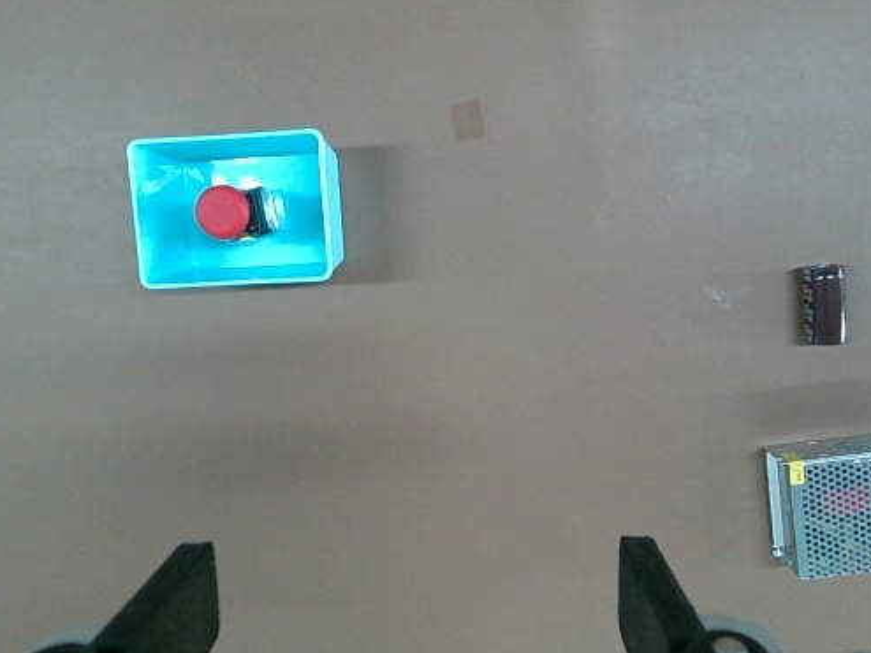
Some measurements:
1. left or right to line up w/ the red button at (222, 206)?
left
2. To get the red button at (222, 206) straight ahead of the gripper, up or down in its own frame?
up
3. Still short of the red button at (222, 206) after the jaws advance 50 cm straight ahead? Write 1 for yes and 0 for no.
0
